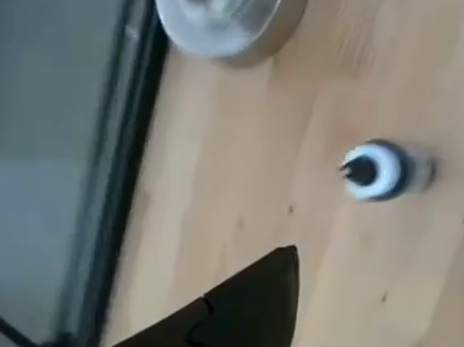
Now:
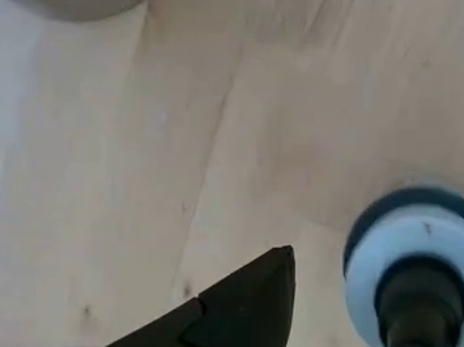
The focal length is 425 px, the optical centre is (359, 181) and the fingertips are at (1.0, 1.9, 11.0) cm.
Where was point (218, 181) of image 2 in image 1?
[307, 151]
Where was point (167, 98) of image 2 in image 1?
[282, 109]
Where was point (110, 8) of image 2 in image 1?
[254, 61]
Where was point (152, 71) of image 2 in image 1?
[276, 97]
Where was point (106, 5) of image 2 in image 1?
[252, 61]
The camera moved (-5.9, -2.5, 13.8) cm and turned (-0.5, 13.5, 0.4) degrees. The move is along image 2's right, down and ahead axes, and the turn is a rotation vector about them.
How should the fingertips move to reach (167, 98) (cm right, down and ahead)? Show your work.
In image 1: (282, 109)
Lens distortion: small
Without the rotation = (282, 109) rotated by (0.5, -13.5, -0.4) degrees = (171, 101)
Parallax in x = 171 - 167 = 4 px, too small to triangulate
Depth: about 18.0 cm
Right of the camera = (x - centre x) * depth / focal length = (167 - 359) * 18.0 / 425 = -8.1 cm
Down from the camera = (y - centre y) * depth / focal length = (98 - 181) * 18.0 / 425 = -3.5 cm
Offset = (right, down, depth) - fingertips = (-8.1, -3.5, 18.0) - (1.0, 1.9, 11.0) = (-9.1, -5.4, 7.0) cm
Between the fingers? no
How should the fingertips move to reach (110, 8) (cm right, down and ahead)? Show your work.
In image 1: (254, 61)
Lens distortion: small, but there's too little parallax to triangulate reliably
Depth: about 17.6 cm
Right of the camera: about -10.4 cm
Down from the camera: about -7.3 cm
Offset = (right, down, depth) - fingertips = (-10.4, -7.3, 17.6) - (1.0, 1.9, 11.0) = (-11.4, -9.2, 6.6) cm
Between the fingers? no
